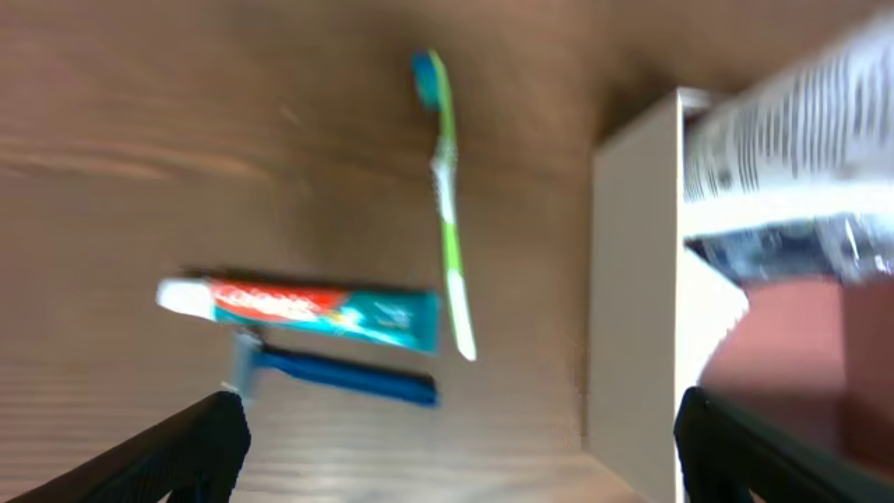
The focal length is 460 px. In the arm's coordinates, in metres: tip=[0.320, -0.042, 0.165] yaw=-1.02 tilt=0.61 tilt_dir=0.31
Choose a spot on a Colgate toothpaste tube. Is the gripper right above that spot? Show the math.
Colgate toothpaste tube: at (373, 316)
Where the gripper would land: (397, 349)
Gap right in the picture ≈ -0.015 m
Gap up in the picture ≈ 0.020 m
Picture right, in the arm's axes = (cos(yaw), sin(yaw)) = (cos(-1.02), sin(-1.02)) = (0.523, -0.852)
Picture up, in the arm's axes = (-sin(yaw), cos(yaw)) = (0.852, 0.523)
Move = gap right · picture right + gap up · picture up = -0.015 · (0.523, -0.852) + 0.020 · (0.852, 0.523) = (0.009, 0.023) m
Target = tip + move = (0.320, -0.042) + (0.009, 0.023) = (0.329, -0.019) m
Length of the move = √(0.009² + 0.023²) = 0.025 m
Lined up (within 0.02 m)? 0.025 ≥ 0.02, so no
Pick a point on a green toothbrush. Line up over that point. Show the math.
Green toothbrush: at (433, 84)
Where the gripper would land: (397, 349)
Gap right in the picture ≈ 0.017 m
Gap up in the picture ≈ 0.163 m
Picture right, in the arm's axes = (cos(yaw), sin(yaw)) = (cos(-1.02), sin(-1.02)) = (0.523, -0.852)
Picture up, in the arm's axes = (-sin(yaw), cos(yaw)) = (0.852, 0.523)
Move = gap right · picture right + gap up · picture up = 0.017 · (0.523, -0.852) + 0.163 · (0.852, 0.523) = (0.148, 0.071) m
Target = tip + move = (0.320, -0.042) + (0.148, 0.071) = (0.468, 0.029) m
Length of the move = √(0.148² + 0.071²) = 0.164 m
Lined up before moving (within 0.02 m)? 0.164 ≥ 0.02, so no
